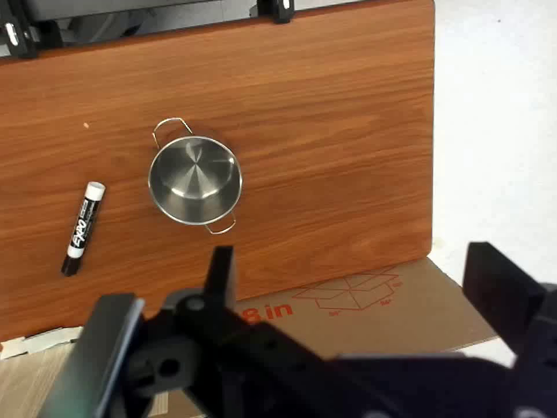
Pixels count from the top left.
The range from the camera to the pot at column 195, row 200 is 48.9 centimeters.
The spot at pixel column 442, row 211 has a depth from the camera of 134.1 centimeters.
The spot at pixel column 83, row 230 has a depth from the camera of 47.8 centimeters.
